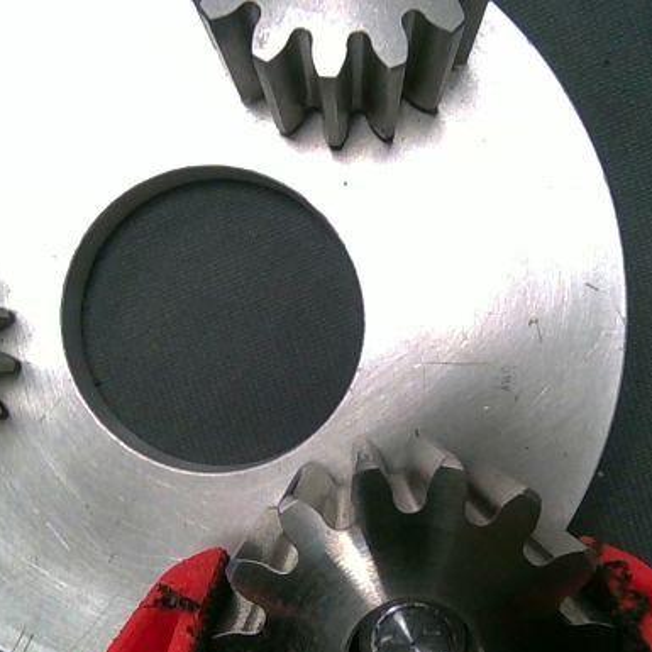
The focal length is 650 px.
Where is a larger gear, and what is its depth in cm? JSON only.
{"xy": [412, 630], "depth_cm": 7.8}
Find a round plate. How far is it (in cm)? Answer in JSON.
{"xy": [17, 114], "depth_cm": 10.7}
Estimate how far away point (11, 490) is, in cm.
11.1
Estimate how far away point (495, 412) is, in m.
0.108
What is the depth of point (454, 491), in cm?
7.7
